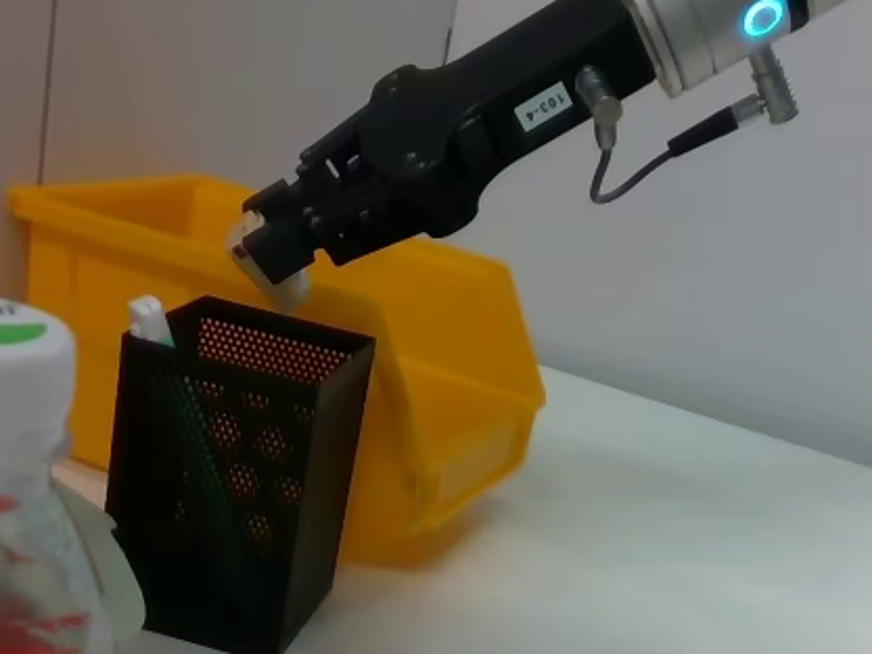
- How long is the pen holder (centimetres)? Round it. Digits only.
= 13
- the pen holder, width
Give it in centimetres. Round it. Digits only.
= 9
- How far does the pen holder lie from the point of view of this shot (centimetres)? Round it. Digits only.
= 43
